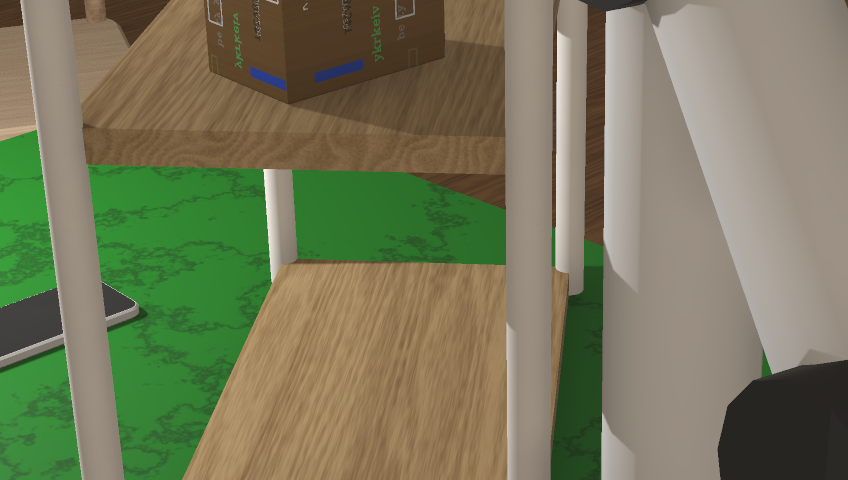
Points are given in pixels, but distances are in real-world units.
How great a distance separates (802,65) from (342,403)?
56.0 cm

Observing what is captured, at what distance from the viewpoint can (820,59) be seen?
59.0 centimetres

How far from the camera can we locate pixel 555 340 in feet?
3.809

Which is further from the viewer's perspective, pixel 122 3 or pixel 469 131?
pixel 122 3

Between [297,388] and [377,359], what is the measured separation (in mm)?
62

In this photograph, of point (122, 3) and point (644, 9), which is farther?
point (122, 3)

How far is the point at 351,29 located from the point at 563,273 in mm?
477

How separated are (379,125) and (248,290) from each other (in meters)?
0.526

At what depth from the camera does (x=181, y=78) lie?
84.1cm

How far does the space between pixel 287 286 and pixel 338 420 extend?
0.196 m

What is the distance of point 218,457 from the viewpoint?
1037 millimetres

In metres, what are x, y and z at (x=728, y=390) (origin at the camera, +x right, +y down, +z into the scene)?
(0.126, 0.062, 0.711)

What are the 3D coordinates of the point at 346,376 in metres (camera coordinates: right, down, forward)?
(-0.051, 0.089, 1.123)

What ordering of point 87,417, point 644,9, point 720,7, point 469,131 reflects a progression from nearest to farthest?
1. point 720,7
2. point 644,9
3. point 469,131
4. point 87,417

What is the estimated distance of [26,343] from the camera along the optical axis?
3.929 feet

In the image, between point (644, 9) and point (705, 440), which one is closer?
point (644, 9)

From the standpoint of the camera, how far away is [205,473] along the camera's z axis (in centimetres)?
102.1

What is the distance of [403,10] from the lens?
83.1 centimetres

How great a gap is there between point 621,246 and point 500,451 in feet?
1.182

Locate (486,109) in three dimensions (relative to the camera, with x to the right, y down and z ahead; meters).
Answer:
(0.029, -0.060, 0.791)

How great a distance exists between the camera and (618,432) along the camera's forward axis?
734mm

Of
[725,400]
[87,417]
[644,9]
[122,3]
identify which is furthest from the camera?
[122,3]

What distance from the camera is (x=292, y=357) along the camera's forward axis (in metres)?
1.149
